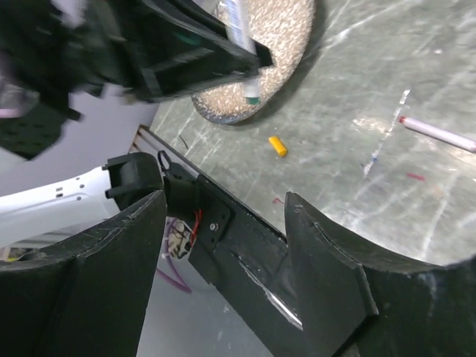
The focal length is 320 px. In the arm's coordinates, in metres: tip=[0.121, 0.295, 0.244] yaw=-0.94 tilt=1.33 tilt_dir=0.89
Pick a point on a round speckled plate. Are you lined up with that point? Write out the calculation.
Round speckled plate: at (218, 116)
Going straight down, the gripper lands at: (410, 238)
Gap right in the picture ≈ -0.250 m
Gap up in the picture ≈ 0.215 m
Picture right, in the arm's axes = (cos(yaw), sin(yaw)) = (cos(-0.94), sin(-0.94)) = (0.590, -0.808)
Picture up, in the arm's axes = (-sin(yaw), cos(yaw)) = (0.808, 0.590)
Move = gap right × picture right + gap up × picture up = -0.250 × (0.590, -0.808) + 0.215 × (0.808, 0.590) = (0.026, 0.329) m
New position = tip + move = (0.121, 0.295) + (0.026, 0.329) = (0.147, 0.624) m
Distance to move = √(0.026² + 0.329²) = 0.330 m
Lined up (within 0.02 m)? 0.330 ≥ 0.02, so no
